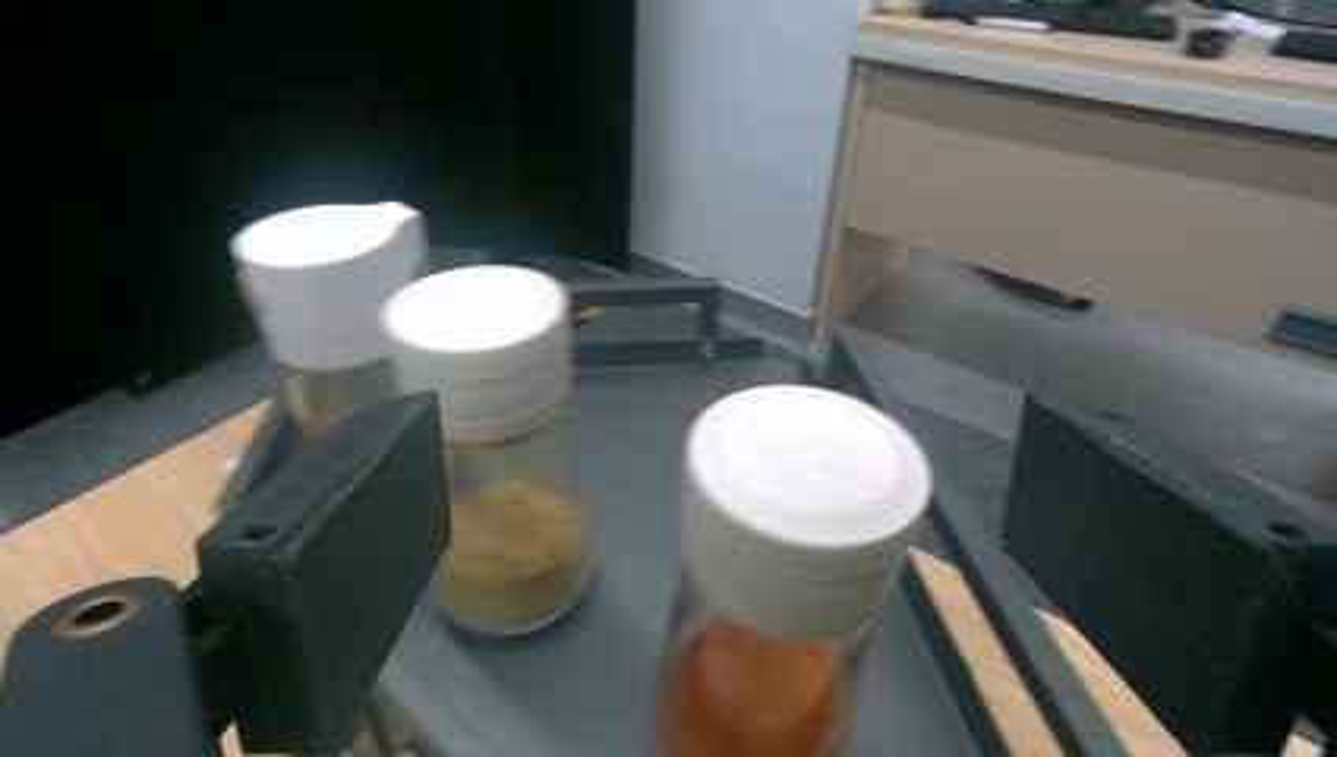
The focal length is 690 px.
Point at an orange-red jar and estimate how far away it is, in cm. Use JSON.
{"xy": [780, 581], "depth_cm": 14.3}
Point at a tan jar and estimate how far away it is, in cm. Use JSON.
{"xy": [490, 452], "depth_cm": 21.8}
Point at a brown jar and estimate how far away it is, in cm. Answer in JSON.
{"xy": [329, 310], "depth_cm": 26.2}
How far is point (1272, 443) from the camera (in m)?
1.55
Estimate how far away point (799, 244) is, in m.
1.73
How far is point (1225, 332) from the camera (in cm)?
124.3
